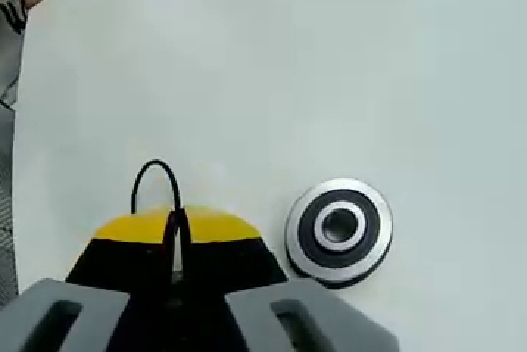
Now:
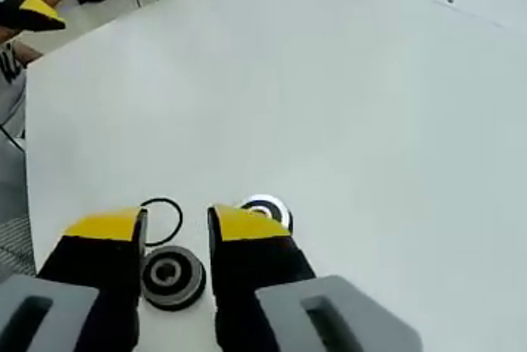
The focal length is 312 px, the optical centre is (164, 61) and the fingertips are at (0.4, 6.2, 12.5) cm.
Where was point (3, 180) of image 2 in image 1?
out of view
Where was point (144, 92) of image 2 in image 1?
[155, 22]
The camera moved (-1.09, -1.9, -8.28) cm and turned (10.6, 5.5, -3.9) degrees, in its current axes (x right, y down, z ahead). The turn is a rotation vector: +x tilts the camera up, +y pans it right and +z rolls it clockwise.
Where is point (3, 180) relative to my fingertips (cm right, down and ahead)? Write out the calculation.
Same point in image 1: out of view, so can't triangulate
Estimated depth ≈ 29.4 cm
Right of the camera ≈ -17.8 cm
Down from the camera ≈ 13.2 cm
Offset = (right, down, depth) − fingertips = (-17.8, 13.2, 29.4) − (0.4, 6.2, 12.5) = (-18.2, 7.0, 16.9) cm
Between the fingers? no
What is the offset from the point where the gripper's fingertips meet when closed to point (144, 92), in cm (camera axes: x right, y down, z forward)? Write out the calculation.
Same point in image 1: (155, 22)
Lens distortion: small
With the camera's turn undone = (155, 22) rotated by (-10.6, -5.5, 3.9) degrees = (126, 78)
Shift in x = 126 − 144 = -18 px
Pixels from centre = 126 − 164 = -38 px
Depth = (focal length × move right − pixels from centre × move ahead) ÷ shift = (312 × (-1.09) − (-38) × (-8.28)) ÷ (-18) = (-340.08 − 314.64) ÷ (-18) = -654.72 ÷ (-18) = 36.4 cm
Right of the camera = (x − centre x) × depth ÷ focal length = (144 − 164) × 36.4 ÷ 312 = -2.3 cm
Down from the camera = (y − centre y) × depth ÷ focal length = (92 − 61) × 36.4 ÷ 312 = 3.6 cm
Offset = (right, down, depth) − fingertips = (-2.3, 3.6, 36.4) − (0.4, 6.2, 12.5) = (-2.7, -2.6, 23.9) cm
Between the fingers? no
